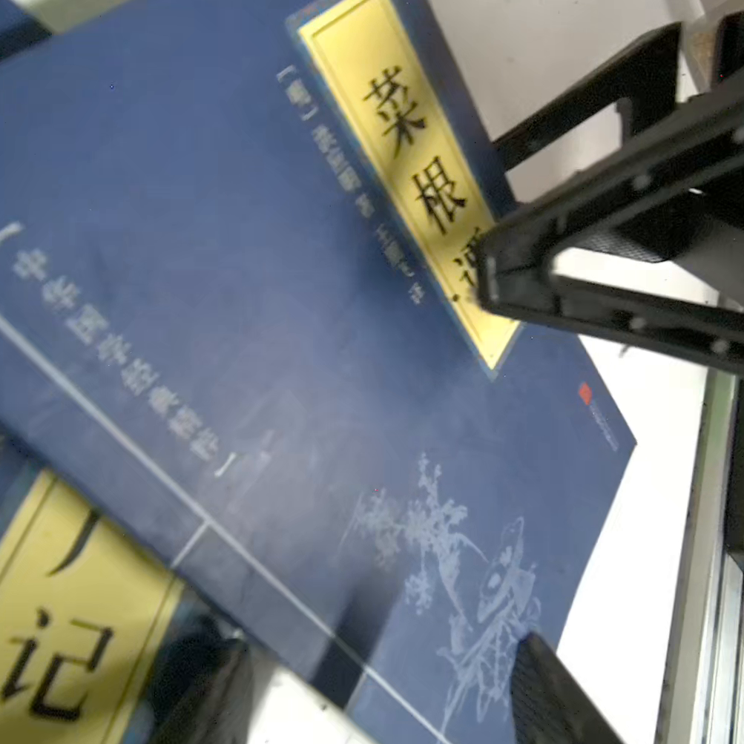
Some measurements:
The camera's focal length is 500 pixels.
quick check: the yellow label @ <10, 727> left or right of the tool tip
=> Left.
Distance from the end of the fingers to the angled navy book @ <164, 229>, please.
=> 8.3 cm.
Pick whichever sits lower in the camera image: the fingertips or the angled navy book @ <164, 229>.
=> The fingertips.
